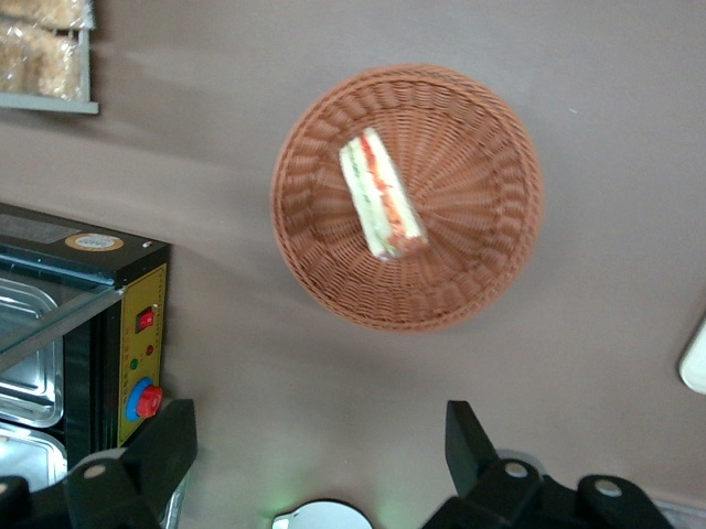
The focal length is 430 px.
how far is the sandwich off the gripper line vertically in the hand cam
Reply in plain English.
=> Roughly 79 millimetres up.
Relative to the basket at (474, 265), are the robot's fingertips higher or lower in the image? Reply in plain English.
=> The robot's fingertips are lower in the image.
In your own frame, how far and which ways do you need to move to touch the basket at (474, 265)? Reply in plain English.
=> Go 156 millimetres right, 0 millimetres up and 352 millimetres forward.
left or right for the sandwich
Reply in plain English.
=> For the sandwich, it's right.
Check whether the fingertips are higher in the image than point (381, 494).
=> Yes.
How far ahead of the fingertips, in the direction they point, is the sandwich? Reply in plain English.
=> 277 millimetres forward.
